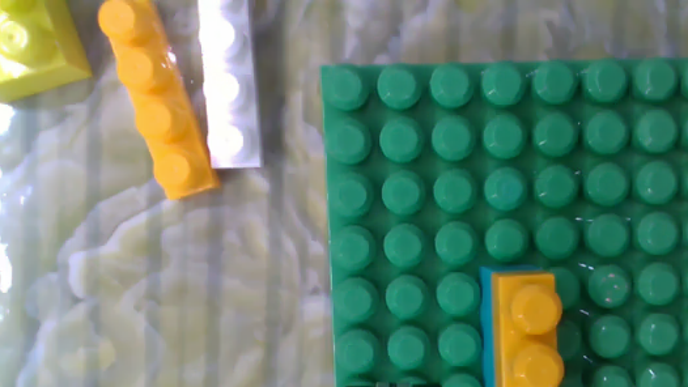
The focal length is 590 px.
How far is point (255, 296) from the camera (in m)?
0.408
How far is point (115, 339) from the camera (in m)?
0.401
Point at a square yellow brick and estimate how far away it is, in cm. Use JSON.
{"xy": [29, 47], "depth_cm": 33.6}
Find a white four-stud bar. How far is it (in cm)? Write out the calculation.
Position in the image: (228, 80)
Endpoints: (202, 85), (253, 81)
Apparent span = √((253 - 202)² + (85 - 81)²) = 51 px
Physical span ≈ 3.1 cm
Depth = focal length · physical span / apparent span = 590 · 3.1 / 51 = 35.9 cm
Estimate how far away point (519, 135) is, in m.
0.355
